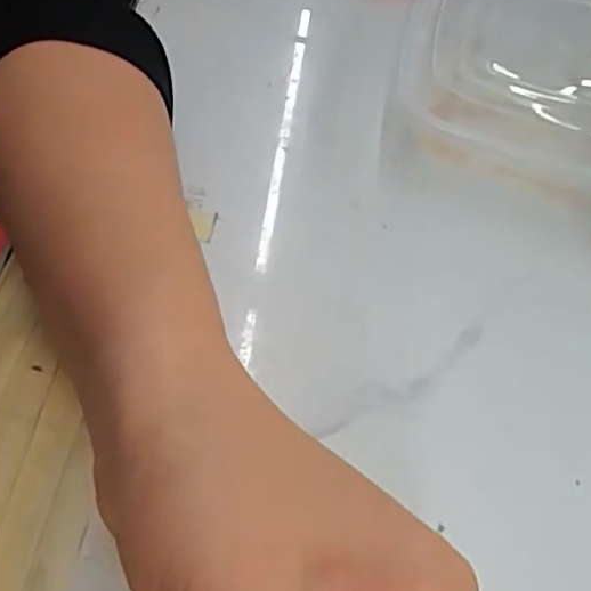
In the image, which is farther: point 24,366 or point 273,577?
point 24,366

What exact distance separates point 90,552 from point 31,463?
33 mm

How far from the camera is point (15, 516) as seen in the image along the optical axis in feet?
0.696

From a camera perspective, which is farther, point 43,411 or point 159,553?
point 43,411

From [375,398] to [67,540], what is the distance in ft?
0.383

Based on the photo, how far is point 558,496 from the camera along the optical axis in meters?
0.251

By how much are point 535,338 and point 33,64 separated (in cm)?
22.0

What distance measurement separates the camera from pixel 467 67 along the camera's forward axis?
0.299 metres

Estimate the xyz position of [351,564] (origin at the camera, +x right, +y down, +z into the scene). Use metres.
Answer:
(0.011, 0.055, 0.150)

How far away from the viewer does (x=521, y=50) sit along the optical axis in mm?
309

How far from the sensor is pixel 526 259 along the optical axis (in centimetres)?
29.9

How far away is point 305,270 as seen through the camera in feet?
0.983

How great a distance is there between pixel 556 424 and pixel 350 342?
7.9 centimetres

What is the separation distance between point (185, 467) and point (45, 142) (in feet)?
0.452

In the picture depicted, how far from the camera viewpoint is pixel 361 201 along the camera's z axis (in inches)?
12.30

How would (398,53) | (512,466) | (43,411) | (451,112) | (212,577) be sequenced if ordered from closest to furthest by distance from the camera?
(212,577) < (43,411) < (512,466) < (451,112) < (398,53)

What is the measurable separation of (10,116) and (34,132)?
0.014m

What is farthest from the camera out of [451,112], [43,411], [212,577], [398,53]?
[398,53]

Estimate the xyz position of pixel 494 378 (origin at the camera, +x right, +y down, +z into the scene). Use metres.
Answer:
(0.074, 0.030, 0.272)

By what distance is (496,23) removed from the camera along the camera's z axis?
32.2cm

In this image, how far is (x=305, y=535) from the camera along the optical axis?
0.146m

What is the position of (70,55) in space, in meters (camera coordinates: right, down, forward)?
(-0.084, -0.090, 0.245)

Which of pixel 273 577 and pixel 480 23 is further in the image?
pixel 480 23
